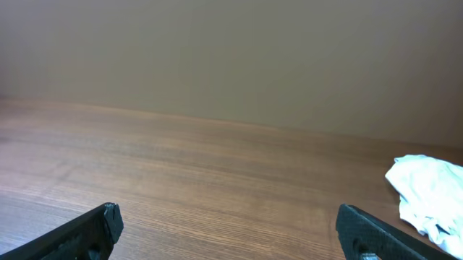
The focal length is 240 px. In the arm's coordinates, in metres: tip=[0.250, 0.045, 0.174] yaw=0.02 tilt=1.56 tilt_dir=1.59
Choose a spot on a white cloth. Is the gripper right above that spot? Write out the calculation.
White cloth: pixel (425, 178)
Spot straight below the gripper: below the picture
Error right in the picture ~ 0.315 m
Error up in the picture ~ 0.234 m
Picture right, in the arm's axes = (cos(yaw), sin(yaw)) = (cos(0.02), sin(0.02)) = (1.000, 0.020)
Picture up, in the arm's axes = (-sin(yaw), cos(yaw)) = (-0.020, 1.000)
Move = error right * picture right + error up * picture up = 0.315 * (1.000, 0.020) + 0.234 * (-0.020, 1.000) = (0.310, 0.240) m
Goal = tip + move = (0.250, 0.045) + (0.310, 0.240) = (0.560, 0.285) m
Distance to move = sqrt(0.310**2 + 0.240**2) = 0.392 m
Lined up (within 0.02 m)? 0.392 >= 0.02, so no
